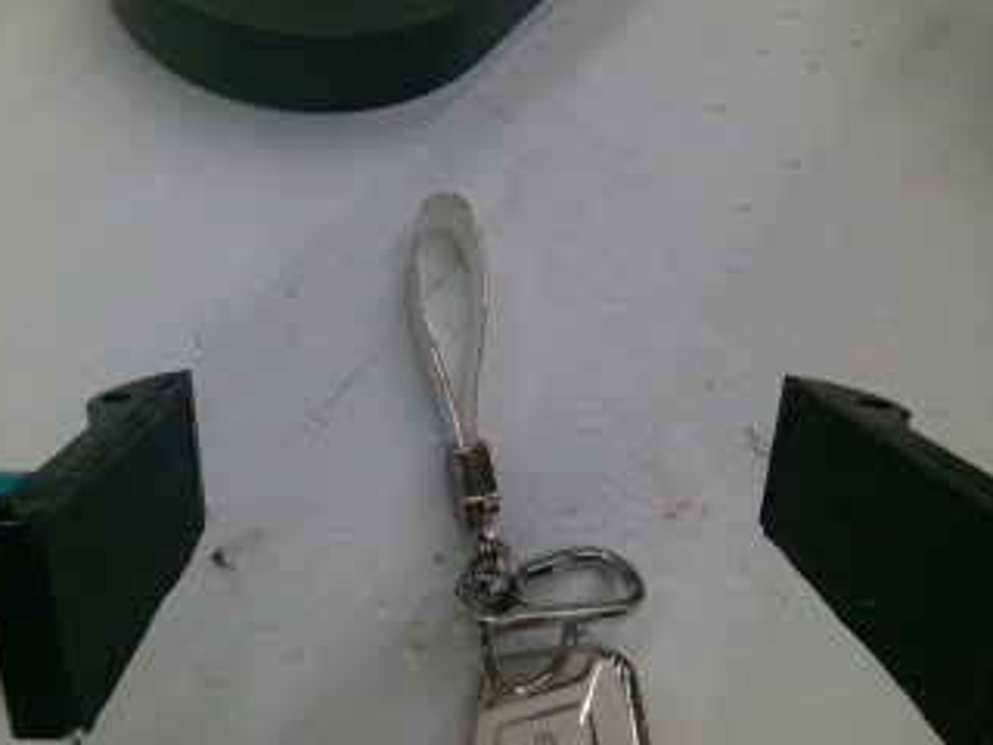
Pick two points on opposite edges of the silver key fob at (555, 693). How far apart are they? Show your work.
Physical span ~ 3.2 cm
Edges: (482, 693), (637, 693)
Span in pixels = 637 - 482 = 155 px
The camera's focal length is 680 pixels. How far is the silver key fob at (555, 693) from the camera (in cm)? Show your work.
Distance = focal length * physical span / span in pixels = 680 * 3.2 / 155 = 14.0 cm
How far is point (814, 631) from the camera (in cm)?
16.7
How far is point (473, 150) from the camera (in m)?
0.222
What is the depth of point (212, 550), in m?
0.160
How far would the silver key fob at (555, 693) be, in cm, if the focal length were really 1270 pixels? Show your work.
Distance = focal length * physical span / span in pixels = 1270 * 3.2 / 155 = 26.2 cm
